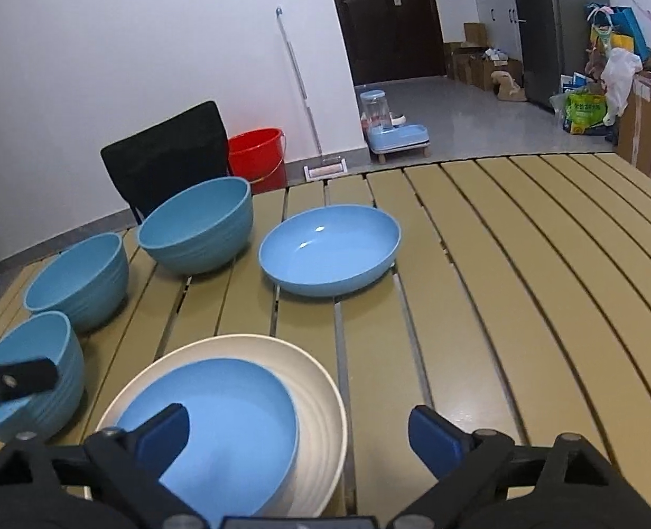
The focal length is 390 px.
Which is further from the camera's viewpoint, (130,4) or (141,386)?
(130,4)

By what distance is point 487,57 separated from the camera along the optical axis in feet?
9.72

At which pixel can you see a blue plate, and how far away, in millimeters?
(225, 423), 247 millimeters

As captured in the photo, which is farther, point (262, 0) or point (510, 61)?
point (510, 61)

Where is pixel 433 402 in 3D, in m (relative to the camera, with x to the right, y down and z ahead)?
(0.075, 0.093, 0.250)

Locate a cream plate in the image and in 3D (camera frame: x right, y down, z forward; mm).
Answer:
[321,412], at (-2, 97, 247)

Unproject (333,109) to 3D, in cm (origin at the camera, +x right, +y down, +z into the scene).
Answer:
(4.4, -71.2, 170.5)

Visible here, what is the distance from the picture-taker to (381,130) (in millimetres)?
1801

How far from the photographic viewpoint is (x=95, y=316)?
14.77 inches

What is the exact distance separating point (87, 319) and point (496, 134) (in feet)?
7.23

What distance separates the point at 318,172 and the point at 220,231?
148.6cm

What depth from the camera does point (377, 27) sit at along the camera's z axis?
3340 millimetres

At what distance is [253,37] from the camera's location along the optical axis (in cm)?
149.2

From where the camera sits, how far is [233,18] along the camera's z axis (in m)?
1.43

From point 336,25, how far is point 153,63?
2.708 feet

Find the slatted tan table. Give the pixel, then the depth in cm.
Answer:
[536, 305], 30.6 cm

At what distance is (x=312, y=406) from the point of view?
254 mm

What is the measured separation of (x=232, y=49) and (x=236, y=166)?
0.55m

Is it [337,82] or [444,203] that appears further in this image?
[337,82]

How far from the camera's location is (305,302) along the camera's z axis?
362 mm
